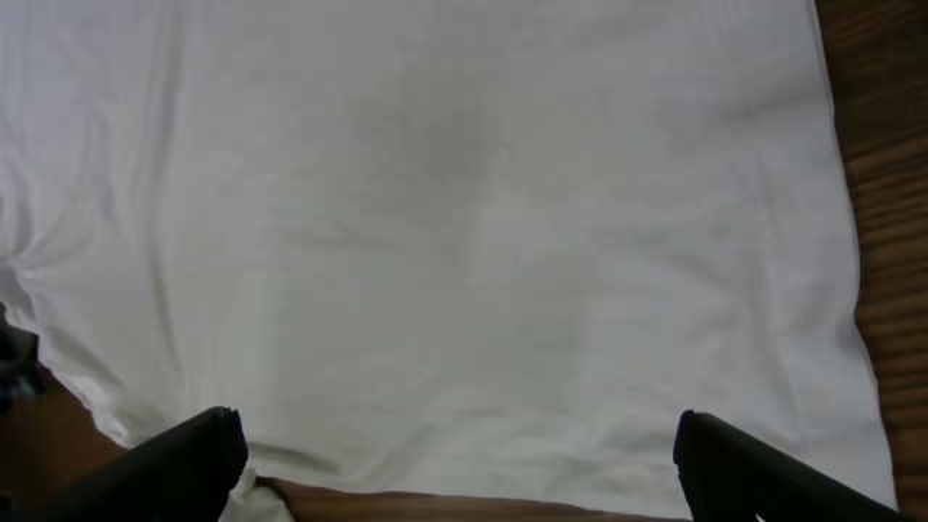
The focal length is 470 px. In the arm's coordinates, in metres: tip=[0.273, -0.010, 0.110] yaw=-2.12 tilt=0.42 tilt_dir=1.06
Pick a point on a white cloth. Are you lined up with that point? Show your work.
White cloth: at (445, 231)
Where the gripper would land: (580, 228)
Gap right in the image ≈ -0.062 m
Gap up in the image ≈ -0.011 m
Image right, in the arm's axes = (cos(yaw), sin(yaw)) = (cos(-2.12), sin(-2.12)) = (-0.522, -0.853)
Image up, in the arm's axes = (-sin(yaw), cos(yaw)) = (0.853, -0.522)
Move = gap right × image right + gap up × image up = -0.062 × (-0.522, -0.853) + (-0.011) × (0.853, -0.522) = (0.023, 0.059) m
Goal = tip + move = (0.273, -0.010) + (0.023, 0.059) = (0.296, 0.049) m
Distance to move = √(0.023² + 0.059²) = 0.063 m
Lined up (within 0.02 m)? 0.063 ≥ 0.02, so no
